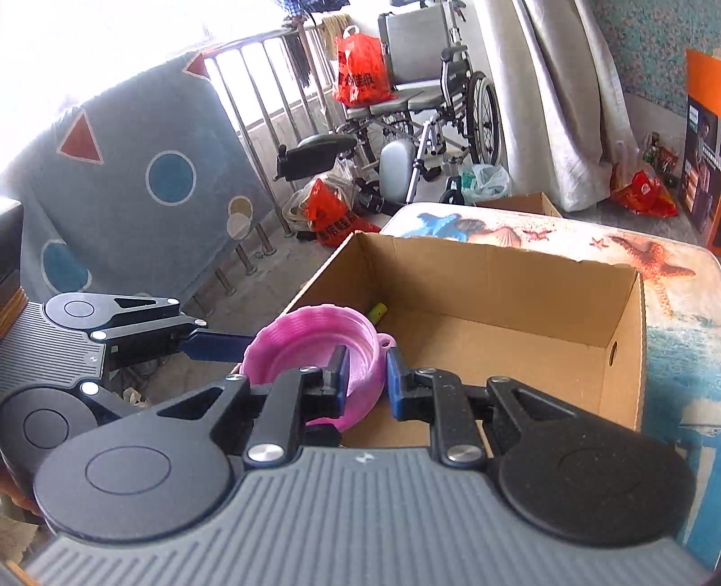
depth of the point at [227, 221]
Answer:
I'd say 1.379m.
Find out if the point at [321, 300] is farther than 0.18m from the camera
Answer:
yes
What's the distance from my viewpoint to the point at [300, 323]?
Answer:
I'd estimate 0.160m.
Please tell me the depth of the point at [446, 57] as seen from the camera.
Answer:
About 1.094m.
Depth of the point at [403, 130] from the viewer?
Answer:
1.537m from the camera.
